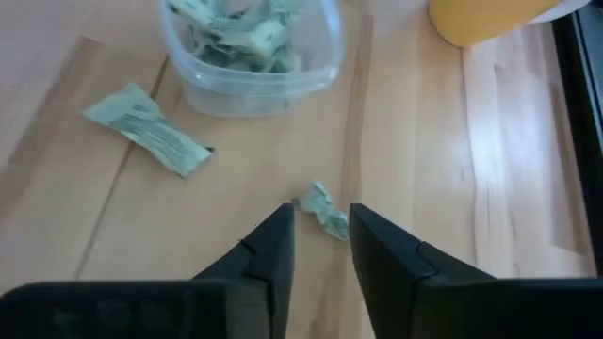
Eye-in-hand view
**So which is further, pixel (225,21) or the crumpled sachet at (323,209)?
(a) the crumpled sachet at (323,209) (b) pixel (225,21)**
(a) the crumpled sachet at (323,209)

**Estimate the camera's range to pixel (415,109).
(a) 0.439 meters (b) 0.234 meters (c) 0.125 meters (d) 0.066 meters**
(b) 0.234 meters

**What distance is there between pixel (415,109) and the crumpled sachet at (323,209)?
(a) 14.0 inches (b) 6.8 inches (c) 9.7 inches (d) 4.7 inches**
(d) 4.7 inches

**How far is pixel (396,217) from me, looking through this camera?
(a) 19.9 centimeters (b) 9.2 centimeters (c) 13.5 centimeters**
(a) 19.9 centimeters

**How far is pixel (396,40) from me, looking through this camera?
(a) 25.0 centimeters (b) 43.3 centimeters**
(a) 25.0 centimeters

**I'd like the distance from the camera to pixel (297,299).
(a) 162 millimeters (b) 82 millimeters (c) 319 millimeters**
(a) 162 millimeters

